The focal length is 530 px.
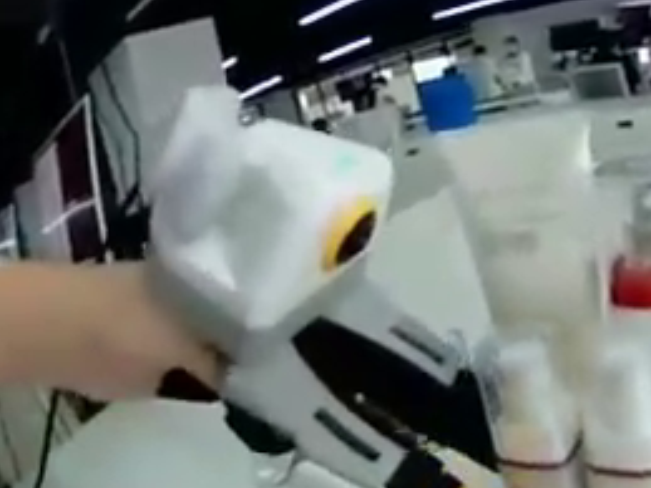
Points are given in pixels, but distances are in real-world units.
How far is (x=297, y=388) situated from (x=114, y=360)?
0.08 m

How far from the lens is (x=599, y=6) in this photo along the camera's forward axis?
4.65m

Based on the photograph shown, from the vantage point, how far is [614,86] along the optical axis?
311.5 cm

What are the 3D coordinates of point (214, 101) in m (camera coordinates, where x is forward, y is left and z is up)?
(0.156, 0.036, 0.044)

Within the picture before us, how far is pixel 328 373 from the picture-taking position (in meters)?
0.21

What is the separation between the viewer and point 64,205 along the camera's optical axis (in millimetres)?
781

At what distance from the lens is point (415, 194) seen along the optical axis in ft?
9.61

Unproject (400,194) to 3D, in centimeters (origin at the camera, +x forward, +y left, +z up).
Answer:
(298.2, -41.6, 27.8)

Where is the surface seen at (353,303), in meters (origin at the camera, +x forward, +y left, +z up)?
(0.216, -0.011, -0.024)

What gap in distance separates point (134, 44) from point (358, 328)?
16.576 feet

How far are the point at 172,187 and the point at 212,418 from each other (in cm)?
36.8

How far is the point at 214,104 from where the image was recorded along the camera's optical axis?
155 millimetres

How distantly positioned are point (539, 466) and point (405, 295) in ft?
1.43

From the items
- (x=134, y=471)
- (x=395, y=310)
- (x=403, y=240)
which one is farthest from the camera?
(x=403, y=240)

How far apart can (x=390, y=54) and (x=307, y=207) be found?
5.84 m

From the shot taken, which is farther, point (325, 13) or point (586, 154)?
point (325, 13)

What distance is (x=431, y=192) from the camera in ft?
9.43

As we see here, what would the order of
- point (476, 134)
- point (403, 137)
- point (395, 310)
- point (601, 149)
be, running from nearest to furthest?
point (476, 134) < point (395, 310) < point (601, 149) < point (403, 137)

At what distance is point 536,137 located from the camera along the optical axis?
7.02 inches

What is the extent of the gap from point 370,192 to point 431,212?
0.82m

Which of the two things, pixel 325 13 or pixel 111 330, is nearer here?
pixel 111 330

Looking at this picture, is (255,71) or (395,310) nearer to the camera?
(395,310)

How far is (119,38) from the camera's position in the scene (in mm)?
4500
